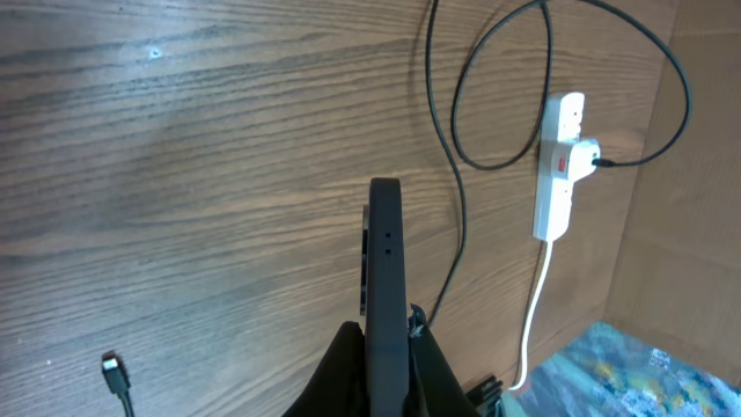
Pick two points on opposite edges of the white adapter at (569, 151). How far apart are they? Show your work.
Actual span ≈ 20.2 cm
Endpoints: (563, 233), (574, 92)
Span in the image = √((574 - 563)² + (233 - 92)²) = 141 px
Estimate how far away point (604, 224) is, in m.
0.705
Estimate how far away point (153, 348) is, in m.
0.274
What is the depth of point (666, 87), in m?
0.680
